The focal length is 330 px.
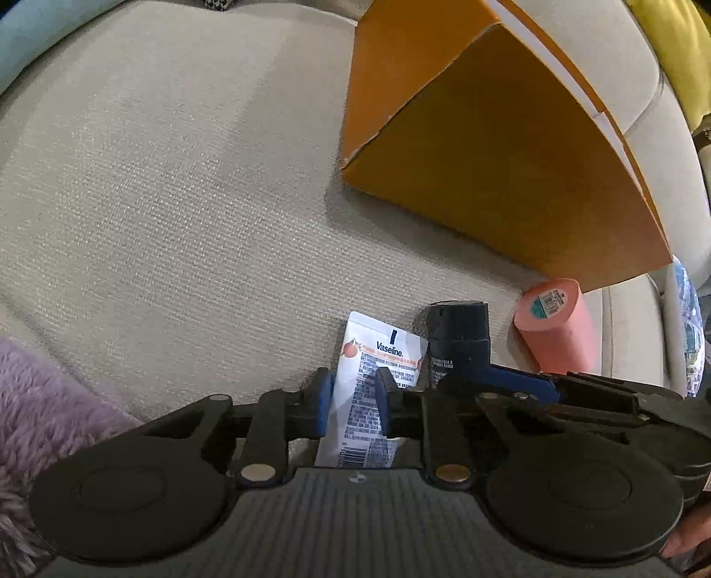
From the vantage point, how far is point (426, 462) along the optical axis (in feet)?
0.210

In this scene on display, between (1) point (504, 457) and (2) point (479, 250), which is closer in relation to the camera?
(1) point (504, 457)

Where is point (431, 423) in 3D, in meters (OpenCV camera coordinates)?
(0.019, 0.033, 0.081)

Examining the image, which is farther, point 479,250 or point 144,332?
point 479,250

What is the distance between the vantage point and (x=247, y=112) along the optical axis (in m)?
0.150

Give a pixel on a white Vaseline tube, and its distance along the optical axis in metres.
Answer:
(381, 351), 0.160 metres

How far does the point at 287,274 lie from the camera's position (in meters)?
0.146

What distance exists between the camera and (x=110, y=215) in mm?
110

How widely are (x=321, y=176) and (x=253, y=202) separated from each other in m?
0.040

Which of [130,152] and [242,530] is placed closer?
[242,530]

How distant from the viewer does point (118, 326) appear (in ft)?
0.349

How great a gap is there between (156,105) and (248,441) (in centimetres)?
16.0

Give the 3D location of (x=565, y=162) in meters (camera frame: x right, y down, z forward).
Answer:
(0.097, -0.062, 0.124)

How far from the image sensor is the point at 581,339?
18.6 centimetres

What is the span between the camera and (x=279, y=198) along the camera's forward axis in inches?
5.91

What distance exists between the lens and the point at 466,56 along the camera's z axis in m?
0.088

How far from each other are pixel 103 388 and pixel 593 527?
0.153m

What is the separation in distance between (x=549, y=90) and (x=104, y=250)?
18.3 cm
